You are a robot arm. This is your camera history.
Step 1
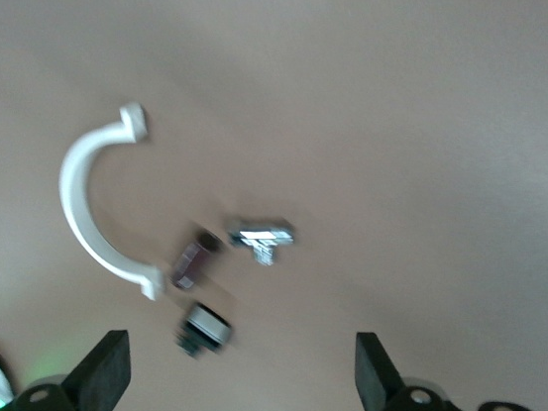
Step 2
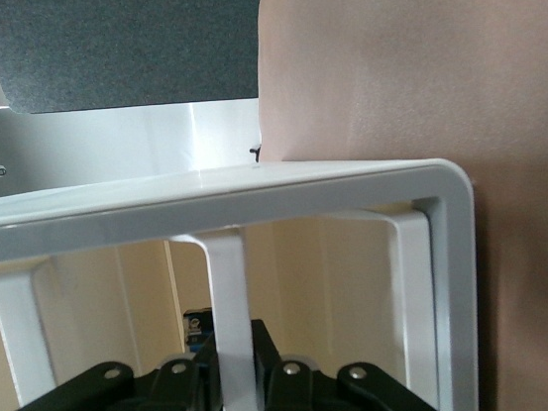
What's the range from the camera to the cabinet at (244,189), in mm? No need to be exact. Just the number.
117
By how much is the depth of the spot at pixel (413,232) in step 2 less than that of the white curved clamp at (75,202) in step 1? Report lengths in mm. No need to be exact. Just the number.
259
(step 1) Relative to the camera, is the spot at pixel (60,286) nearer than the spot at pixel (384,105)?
Nope.
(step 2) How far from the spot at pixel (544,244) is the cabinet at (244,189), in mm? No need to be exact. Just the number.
93
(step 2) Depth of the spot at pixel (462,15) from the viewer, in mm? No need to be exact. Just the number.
141
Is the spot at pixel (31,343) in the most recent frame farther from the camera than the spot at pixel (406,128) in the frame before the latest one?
Nope.
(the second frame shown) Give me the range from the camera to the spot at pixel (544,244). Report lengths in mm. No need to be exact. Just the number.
118
